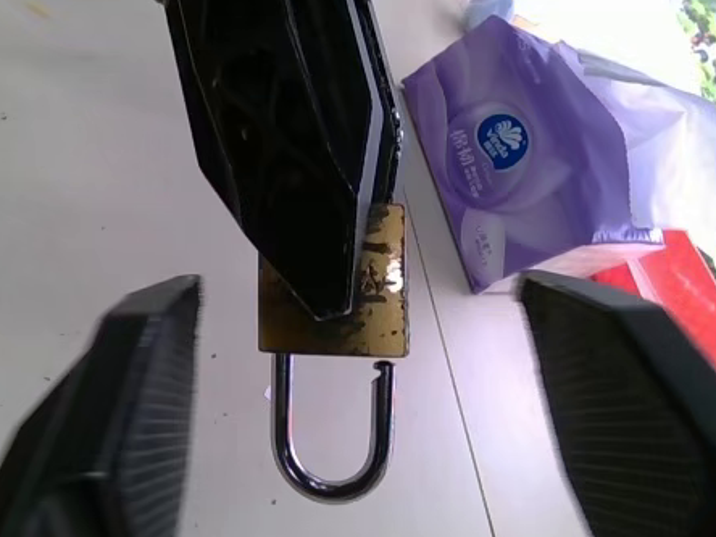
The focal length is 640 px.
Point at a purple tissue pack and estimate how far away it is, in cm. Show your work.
Position in the image: (524, 149)
Opposite edges: (435, 184), (613, 119)
Apparent span = √((613 − 435)² + (184 − 119)²) = 189 px
True span ≈ 9.0 cm
Distance = focal length × true span ÷ apparent span = 640 × 9.0 ÷ 189 = 30.5 cm
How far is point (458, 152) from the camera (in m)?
0.339
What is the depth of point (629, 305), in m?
0.078
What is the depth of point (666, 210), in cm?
31.1
